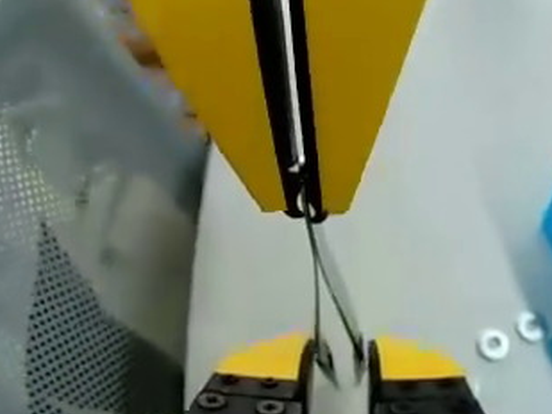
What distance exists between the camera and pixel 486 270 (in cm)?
17.2

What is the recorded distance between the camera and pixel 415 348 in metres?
0.093

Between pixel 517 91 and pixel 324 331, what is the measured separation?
254 millimetres

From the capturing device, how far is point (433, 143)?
0.235m

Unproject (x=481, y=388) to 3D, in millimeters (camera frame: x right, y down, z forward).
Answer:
(85, 84, 136)

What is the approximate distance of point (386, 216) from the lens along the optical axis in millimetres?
204

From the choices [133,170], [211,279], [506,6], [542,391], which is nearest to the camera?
[542,391]

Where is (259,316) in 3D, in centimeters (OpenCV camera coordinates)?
(-0.9, 5.3, 17.8)

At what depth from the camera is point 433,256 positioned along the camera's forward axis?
7.20 inches

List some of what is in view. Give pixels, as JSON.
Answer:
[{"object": "thin metal tweezers", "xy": [318, 275]}]

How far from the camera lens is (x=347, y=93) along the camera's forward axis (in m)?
0.049

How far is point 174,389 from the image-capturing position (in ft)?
0.579

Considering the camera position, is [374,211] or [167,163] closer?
[374,211]

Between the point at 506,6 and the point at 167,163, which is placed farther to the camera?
the point at 506,6

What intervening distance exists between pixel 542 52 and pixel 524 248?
266mm

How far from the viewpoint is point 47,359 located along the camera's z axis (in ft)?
0.440

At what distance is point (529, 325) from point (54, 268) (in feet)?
0.741

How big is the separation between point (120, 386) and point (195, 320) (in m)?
0.053
